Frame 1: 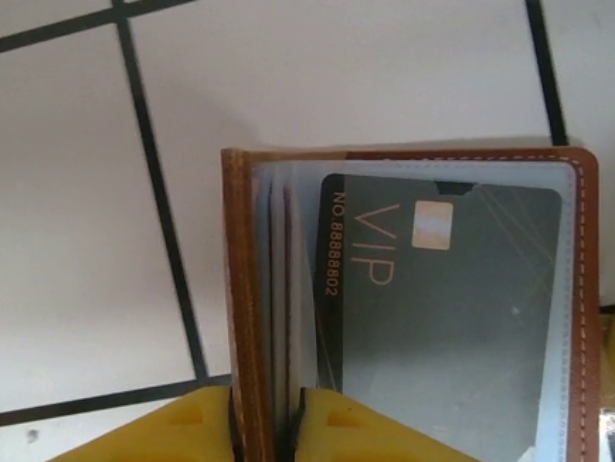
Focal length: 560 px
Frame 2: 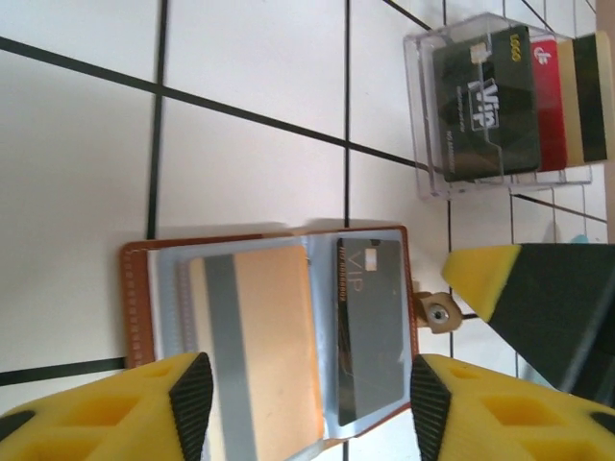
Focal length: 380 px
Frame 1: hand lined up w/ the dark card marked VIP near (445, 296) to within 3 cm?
no

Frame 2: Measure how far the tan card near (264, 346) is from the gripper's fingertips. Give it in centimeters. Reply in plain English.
The gap is 6.2 cm.

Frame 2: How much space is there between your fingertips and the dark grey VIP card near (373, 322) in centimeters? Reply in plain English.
Looks like 10.6 cm.

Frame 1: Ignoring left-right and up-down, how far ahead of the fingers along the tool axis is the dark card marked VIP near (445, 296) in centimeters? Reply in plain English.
Around 4.0 cm forward.

